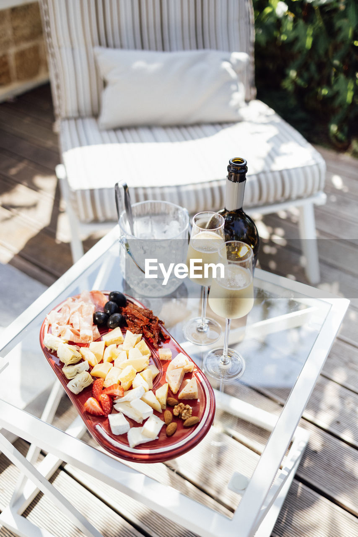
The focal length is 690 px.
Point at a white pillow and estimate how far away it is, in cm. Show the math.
Pixel: (169, 86)
Endpoints: (105, 87), (243, 85)
Size in the image = √((243 - 105)² + (87 - 85)²) = 138 px
Physical size ≈ 34.4 cm
Distance = focal length · physical size / size in the image = 690 · 34.4 / 138 = 172.0 cm
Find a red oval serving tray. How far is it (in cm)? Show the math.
Pixel: (164, 441)
Endpoints: (41, 347), (204, 436)
Size in the image = √((204 - 41)² + (436 - 347)²) = 186 px
Physical size ≈ 26.2 cm
Distance = focal length · physical size / size in the image = 690 · 26.2 / 186 = 97.2 cm
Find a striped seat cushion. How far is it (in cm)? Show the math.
Pixel: (187, 162)
Endpoints: (66, 167), (322, 158)
Size in the image = √((322 - 66)² + (167 - 158)²) = 256 px
Physical size ≈ 59.1 cm
Distance = focal length · physical size / size in the image = 690 · 59.1 / 256 = 159.3 cm
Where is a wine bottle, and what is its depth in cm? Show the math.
Pixel: (235, 207)
Endpoints: (232, 159), (253, 266)
Size in the image = √((253 - 232)² + (266 - 159)²) = 109 px
Physical size ≈ 18.0 cm
Distance = focal length · physical size / size in the image = 690 · 18.0 / 109 = 113.9 cm
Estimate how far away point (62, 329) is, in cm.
109.0
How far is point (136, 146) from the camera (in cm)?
165.7
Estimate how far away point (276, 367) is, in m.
1.114
